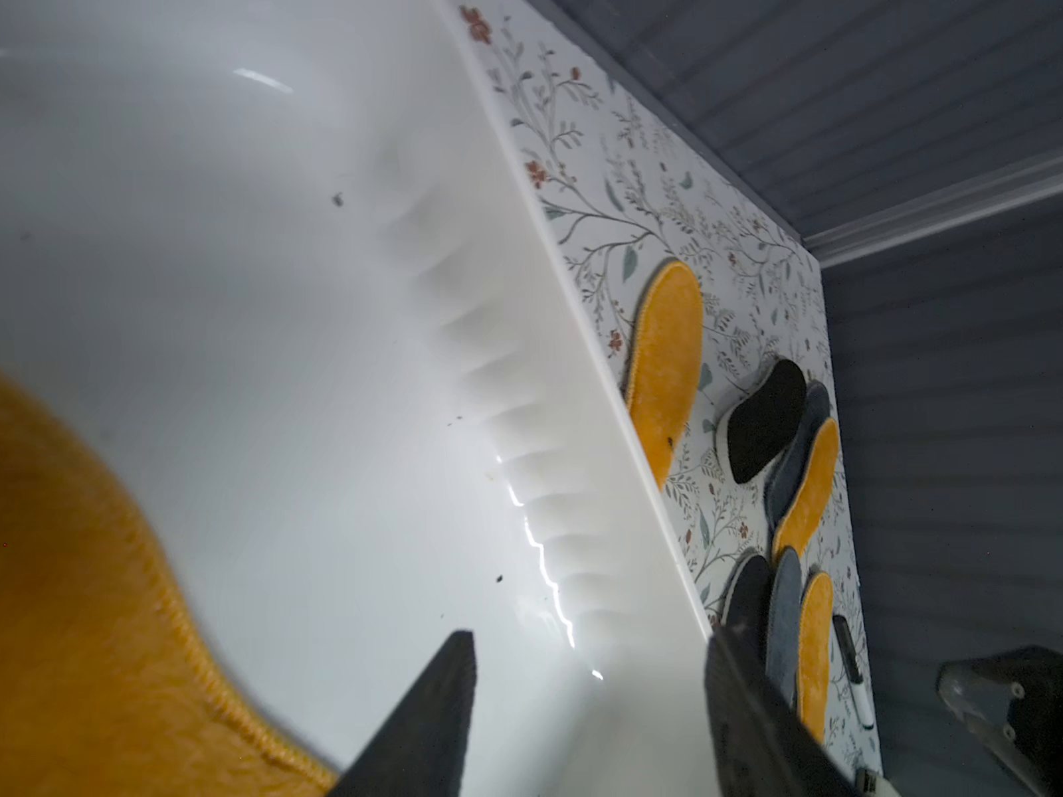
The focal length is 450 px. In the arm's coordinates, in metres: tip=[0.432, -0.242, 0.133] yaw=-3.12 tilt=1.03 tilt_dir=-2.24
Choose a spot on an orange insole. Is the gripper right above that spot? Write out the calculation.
Orange insole: pixel (666, 333)
Where the gripper would land: (377, 597)
Gap right in the picture ~ 0.188 m
Gap up in the picture ~ 0.152 m
Picture right, in the arm's axes = (cos(yaw), sin(yaw)) = (cos(-3.12), sin(-3.12)) = (-1.000, -0.022)
Picture up, in the arm's axes = (-sin(yaw), cos(yaw)) = (0.022, -1.000)
Move = gap right * picture right + gap up * picture up = 0.188 * (-1.000, -0.022) + 0.152 * (0.022, -1.000) = (-0.185, -0.156) m
Target = tip + move = (0.432, -0.242) + (-0.185, -0.156) = (0.247, -0.398) m
Distance to move = sqrt((-0.185)**2 + (-0.156)**2) = 0.242 m
Lined up (within 0.02 m)? 0.242 >= 0.02, so no
